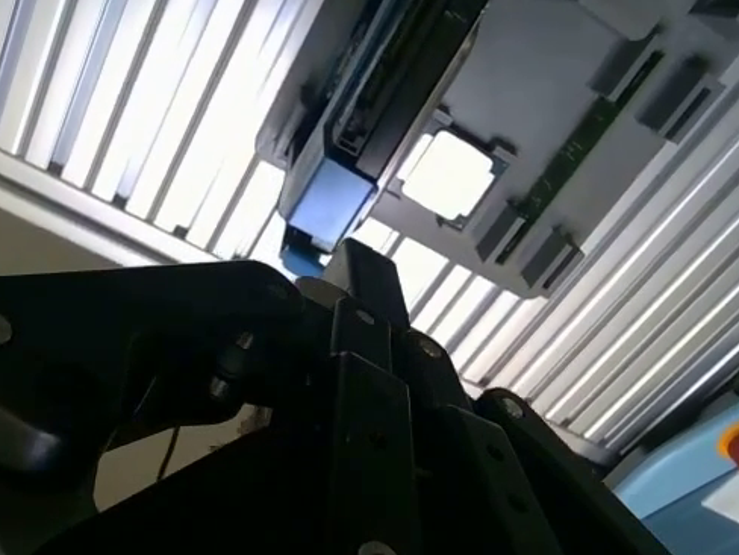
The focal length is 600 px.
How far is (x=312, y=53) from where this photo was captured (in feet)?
1.05

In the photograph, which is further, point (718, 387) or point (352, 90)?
point (718, 387)

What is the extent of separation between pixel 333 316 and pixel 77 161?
0.29 m

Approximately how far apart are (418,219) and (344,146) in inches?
6.83

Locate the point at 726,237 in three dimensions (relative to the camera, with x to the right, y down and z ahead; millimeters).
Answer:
(230, -26, 398)

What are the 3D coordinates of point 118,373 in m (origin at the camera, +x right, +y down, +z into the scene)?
(-0.032, 0.012, 0.075)

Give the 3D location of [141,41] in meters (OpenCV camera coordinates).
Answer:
(-0.122, -0.126, 0.316)

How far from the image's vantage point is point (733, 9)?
30.0 centimetres

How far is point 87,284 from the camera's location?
87mm

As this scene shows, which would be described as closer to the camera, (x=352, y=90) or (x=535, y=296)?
(x=352, y=90)

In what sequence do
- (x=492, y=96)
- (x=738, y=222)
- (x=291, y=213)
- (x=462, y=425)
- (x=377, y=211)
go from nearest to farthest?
1. (x=462, y=425)
2. (x=291, y=213)
3. (x=492, y=96)
4. (x=377, y=211)
5. (x=738, y=222)

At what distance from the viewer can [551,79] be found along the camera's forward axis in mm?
335

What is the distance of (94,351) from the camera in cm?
7.6

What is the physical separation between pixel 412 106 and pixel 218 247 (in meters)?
0.22

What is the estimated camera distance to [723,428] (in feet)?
1.39

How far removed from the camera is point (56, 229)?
36.0 cm

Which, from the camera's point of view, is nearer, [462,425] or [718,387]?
[462,425]

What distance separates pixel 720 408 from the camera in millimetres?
435

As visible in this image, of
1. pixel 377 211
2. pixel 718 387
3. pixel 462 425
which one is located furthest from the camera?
pixel 718 387

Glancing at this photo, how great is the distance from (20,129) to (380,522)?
349mm

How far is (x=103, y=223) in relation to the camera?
0.36 meters

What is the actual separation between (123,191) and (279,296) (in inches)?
11.14

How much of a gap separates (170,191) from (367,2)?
0.510ft
